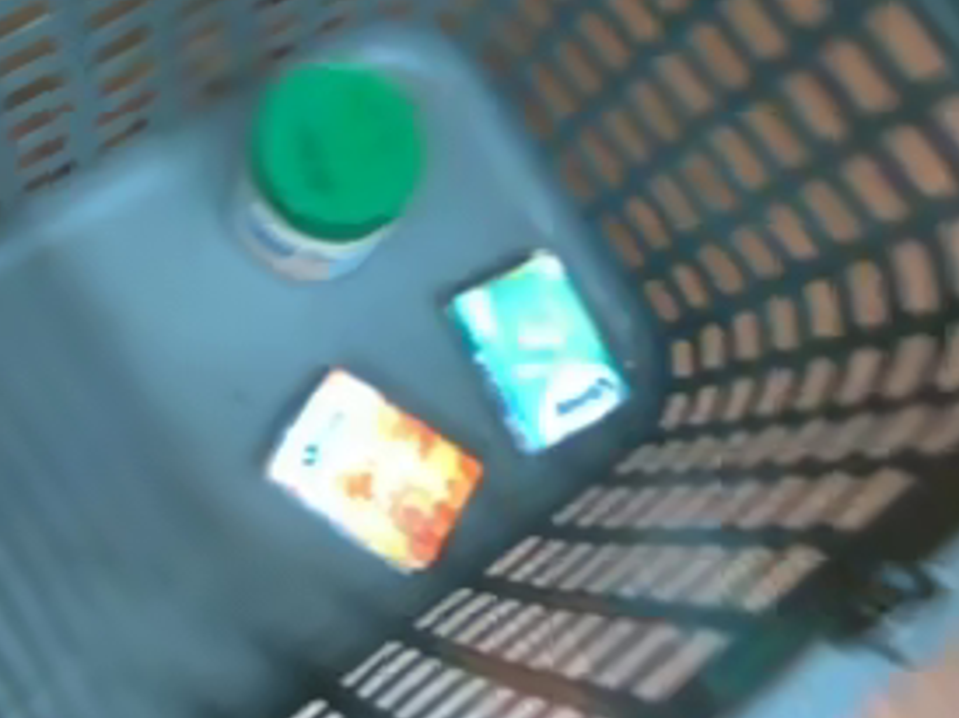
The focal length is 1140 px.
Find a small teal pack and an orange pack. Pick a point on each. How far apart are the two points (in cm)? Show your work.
Small teal pack: at (533, 348), depth ≈ 48.6 cm
Orange pack: at (376, 467), depth ≈ 46.0 cm
Offset across the image ≈ 8.2 cm
Depth offset = 48.6 - 46.0 = 2.6 cm
Straight-line distance = sqrt(offset across the image^2 + depth offset^2) = sqrt(8.2^2 + 2.6^2) = 8.6 cm
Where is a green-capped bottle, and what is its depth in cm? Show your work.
Location: (330, 155)
Edge pixels: (245, 157), (414, 186)
Apparent span = sqrt((414 - 245)^2 + (186 - 157)^2) = 171 px
Actual span ≈ 6.4 cm
Distance from the camera = focal length * actual span / apparent span = 1140 * 6.4 / 171 = 42.7 cm
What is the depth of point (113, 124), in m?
0.453
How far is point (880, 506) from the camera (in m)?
0.300
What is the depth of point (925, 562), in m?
0.257
